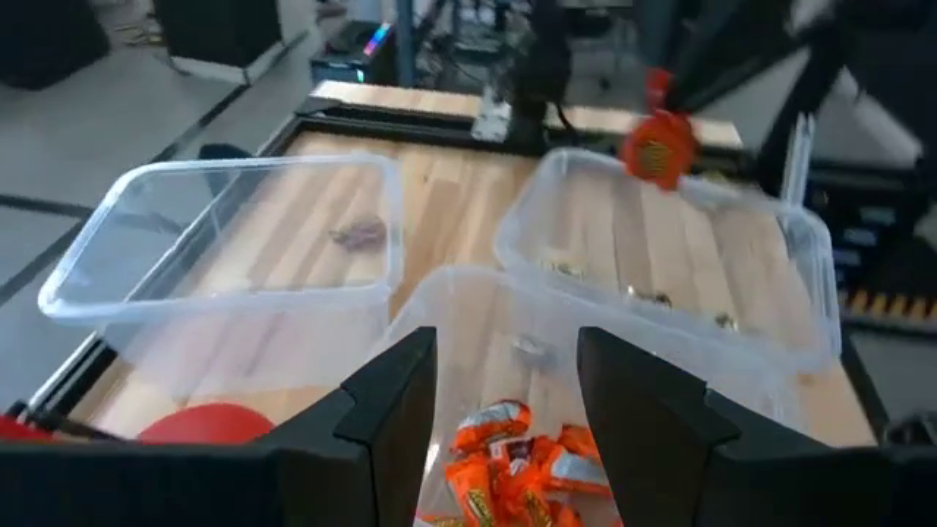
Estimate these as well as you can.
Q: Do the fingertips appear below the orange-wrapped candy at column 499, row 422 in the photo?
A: nope
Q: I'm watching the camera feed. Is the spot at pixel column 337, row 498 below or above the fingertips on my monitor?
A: below
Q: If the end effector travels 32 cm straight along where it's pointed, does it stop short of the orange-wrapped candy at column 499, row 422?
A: nope
